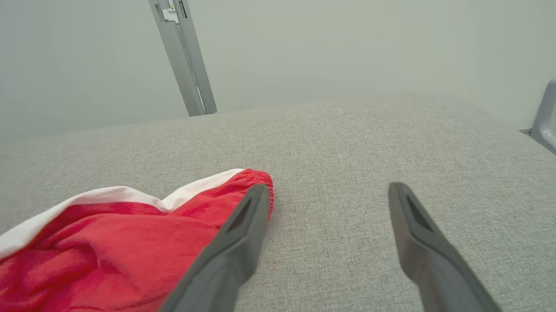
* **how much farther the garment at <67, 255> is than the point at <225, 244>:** 5 inches
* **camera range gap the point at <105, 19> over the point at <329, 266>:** 18 inches
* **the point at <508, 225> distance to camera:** 9 inches
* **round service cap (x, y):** Round service cap not visible
